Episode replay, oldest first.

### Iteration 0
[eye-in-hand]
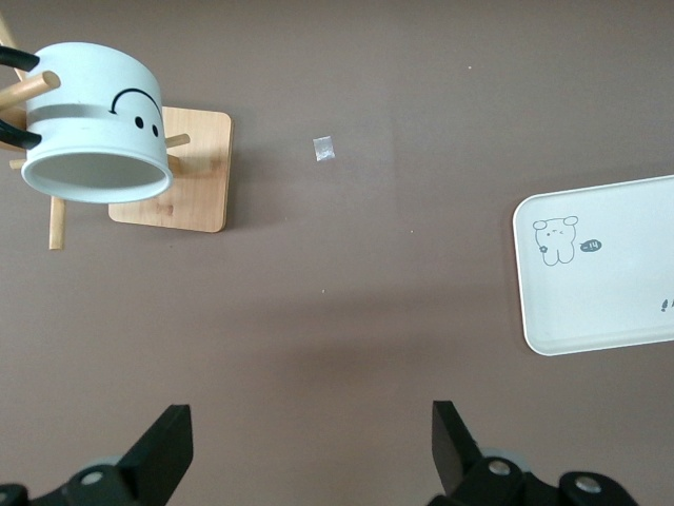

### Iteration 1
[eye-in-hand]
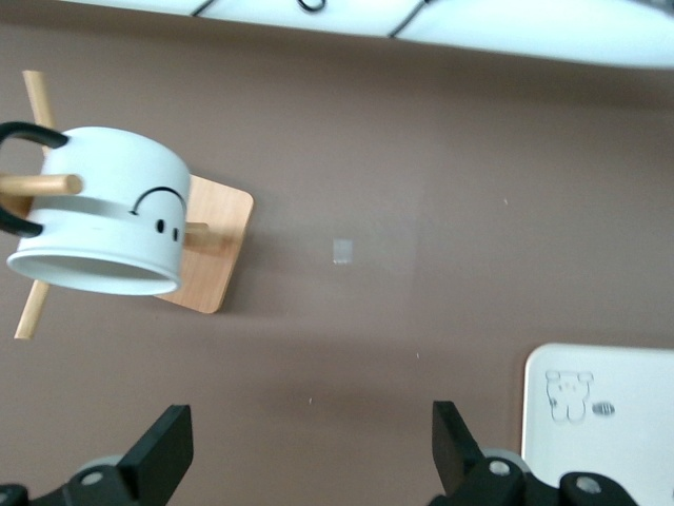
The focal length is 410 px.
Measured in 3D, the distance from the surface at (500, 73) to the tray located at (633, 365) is 15.9 inches.
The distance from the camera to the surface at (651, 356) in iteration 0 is 21.7 inches.
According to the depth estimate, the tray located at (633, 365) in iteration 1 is 19.8 inches from the camera.
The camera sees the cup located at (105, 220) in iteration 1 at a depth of 9.0 inches.
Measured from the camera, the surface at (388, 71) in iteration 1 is 20.6 inches away.
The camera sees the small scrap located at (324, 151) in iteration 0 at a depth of 21.4 inches.
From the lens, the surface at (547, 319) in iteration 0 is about 21.7 inches away.
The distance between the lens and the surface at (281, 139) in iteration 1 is 20.5 inches.
